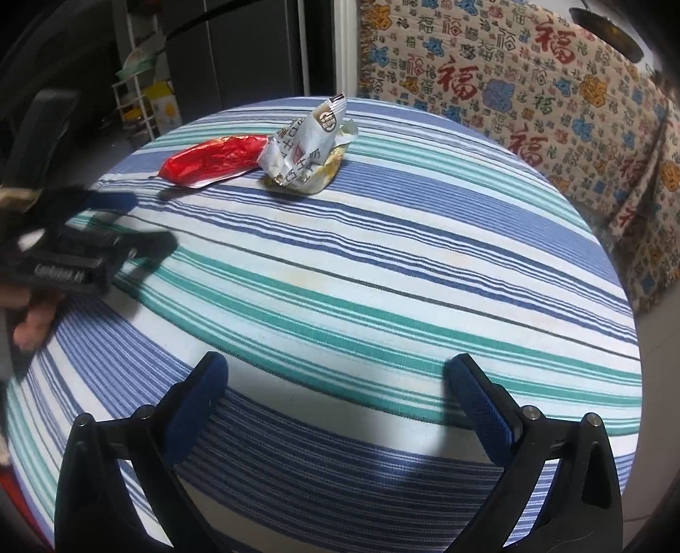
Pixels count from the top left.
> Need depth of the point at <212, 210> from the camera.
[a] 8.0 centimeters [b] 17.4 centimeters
[b] 17.4 centimeters
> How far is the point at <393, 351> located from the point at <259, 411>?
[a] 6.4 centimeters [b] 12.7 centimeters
[a] 6.4 centimeters
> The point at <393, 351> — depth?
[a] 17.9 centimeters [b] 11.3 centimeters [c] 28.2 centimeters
[b] 11.3 centimeters
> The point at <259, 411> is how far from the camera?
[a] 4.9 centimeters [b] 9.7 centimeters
[b] 9.7 centimeters
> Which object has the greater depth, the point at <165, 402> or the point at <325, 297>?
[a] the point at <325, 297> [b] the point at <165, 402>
[a] the point at <325, 297>
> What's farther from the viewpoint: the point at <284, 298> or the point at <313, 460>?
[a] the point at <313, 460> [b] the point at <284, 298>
[b] the point at <284, 298>
